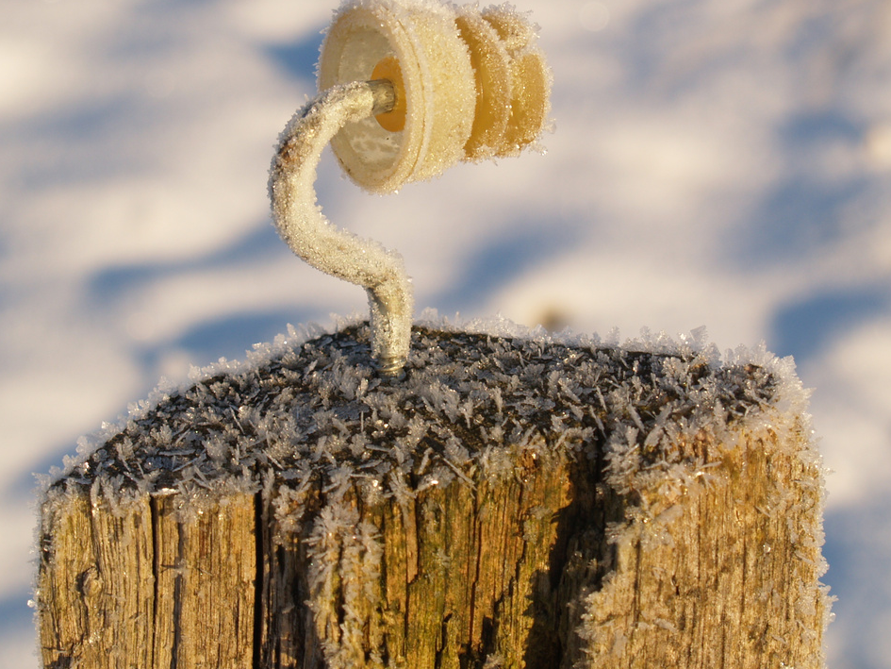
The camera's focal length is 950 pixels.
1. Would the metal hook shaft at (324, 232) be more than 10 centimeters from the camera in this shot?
yes
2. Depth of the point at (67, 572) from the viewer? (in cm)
Estimated at 15.6 centimeters.
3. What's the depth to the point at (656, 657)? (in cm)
Around 15.2 centimeters.
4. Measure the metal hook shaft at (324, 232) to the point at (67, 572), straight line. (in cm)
7.1 centimeters
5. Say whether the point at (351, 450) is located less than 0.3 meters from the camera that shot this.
yes
